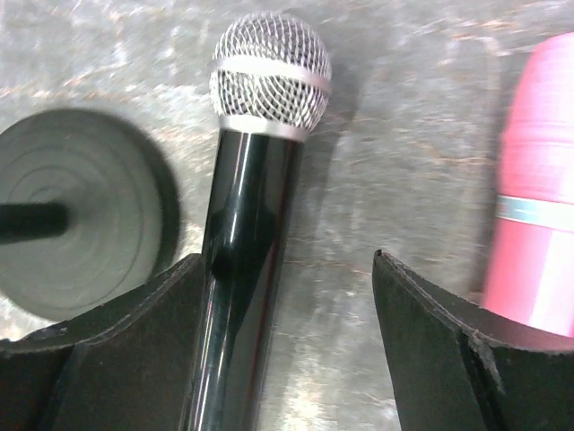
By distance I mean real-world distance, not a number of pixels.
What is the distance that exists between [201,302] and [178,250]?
0.063 metres

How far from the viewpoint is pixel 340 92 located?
18.1 centimetres

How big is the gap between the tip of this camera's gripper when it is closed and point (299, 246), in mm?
39

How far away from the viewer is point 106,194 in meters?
0.191

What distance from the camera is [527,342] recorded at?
0.064 metres

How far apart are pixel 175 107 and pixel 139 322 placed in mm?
135

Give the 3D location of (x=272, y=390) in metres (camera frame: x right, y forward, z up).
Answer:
(-0.007, 0.194, -0.088)

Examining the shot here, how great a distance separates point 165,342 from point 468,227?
14.0cm

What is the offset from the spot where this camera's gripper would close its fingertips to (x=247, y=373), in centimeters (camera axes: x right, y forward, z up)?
(-1.6, 0.1, -4.4)

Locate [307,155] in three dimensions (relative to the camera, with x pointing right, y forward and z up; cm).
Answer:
(1.0, 18.5, 2.8)

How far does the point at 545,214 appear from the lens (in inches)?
5.46

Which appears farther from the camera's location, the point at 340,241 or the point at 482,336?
the point at 340,241

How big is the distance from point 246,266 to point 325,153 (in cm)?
7.0

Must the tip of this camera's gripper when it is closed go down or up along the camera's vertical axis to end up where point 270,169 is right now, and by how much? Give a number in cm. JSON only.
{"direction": "up", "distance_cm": 3.4}

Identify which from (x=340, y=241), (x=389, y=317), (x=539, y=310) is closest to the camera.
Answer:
(x=389, y=317)

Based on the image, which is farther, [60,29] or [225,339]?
[60,29]

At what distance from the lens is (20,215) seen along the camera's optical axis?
6.25 inches

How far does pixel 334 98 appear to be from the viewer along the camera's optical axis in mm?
182

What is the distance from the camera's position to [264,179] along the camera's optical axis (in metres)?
0.145

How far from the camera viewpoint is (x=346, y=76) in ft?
0.592

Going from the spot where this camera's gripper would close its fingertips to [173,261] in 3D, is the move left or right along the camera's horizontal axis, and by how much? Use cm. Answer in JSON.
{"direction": "left", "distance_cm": 5.8}

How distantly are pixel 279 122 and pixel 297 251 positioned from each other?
69 mm

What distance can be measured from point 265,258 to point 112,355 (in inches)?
3.15

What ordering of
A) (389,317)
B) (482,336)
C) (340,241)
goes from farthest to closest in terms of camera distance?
(340,241)
(389,317)
(482,336)

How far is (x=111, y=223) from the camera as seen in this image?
0.190 metres

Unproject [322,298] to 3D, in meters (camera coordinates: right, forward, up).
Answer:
(0.017, 0.188, -0.040)

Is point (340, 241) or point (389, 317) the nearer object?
point (389, 317)
